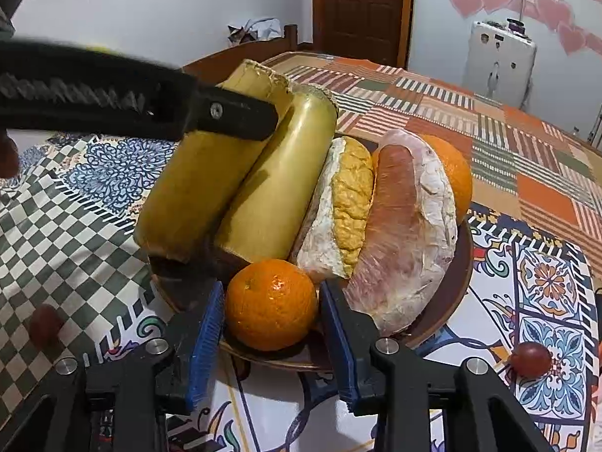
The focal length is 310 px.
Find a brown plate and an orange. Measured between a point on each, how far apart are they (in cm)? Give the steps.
Brown plate: at (181, 284), depth ≈ 14.6 cm
Orange: at (270, 300), depth ≈ 10.6 cm
Offset in the image plane ≈ 4.4 cm
Depth offset = 14.6 − 10.6 = 4.0 cm
Total distance = √(offset in the image plane² + depth offset²) = √(4.4² + 4.0²) = 5.9 cm
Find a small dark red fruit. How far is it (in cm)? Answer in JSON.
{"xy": [46, 320], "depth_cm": 13.5}
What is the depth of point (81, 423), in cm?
5.0
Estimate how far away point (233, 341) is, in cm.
11.6
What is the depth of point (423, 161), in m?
0.12
